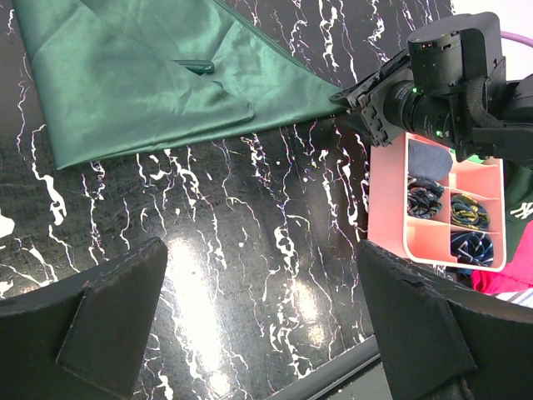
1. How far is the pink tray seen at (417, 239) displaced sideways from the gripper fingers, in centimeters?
Maybe 23.8 centimeters to the right.
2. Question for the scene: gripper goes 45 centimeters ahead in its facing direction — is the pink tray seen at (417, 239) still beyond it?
No
